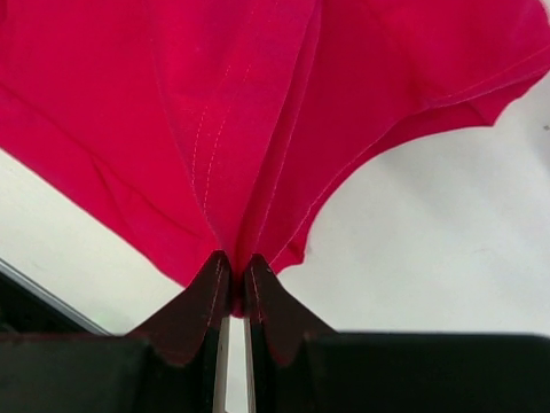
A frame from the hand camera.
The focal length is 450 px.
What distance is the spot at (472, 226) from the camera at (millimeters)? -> 307 mm.
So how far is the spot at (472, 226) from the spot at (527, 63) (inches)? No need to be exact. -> Roughly 4 in in a straight line.
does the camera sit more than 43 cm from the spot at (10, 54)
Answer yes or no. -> No.
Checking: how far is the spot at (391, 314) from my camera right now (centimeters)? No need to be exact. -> About 35 cm from the camera.
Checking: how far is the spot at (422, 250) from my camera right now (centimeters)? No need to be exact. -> I'd say 32 cm.
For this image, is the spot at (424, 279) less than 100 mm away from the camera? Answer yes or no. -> No.
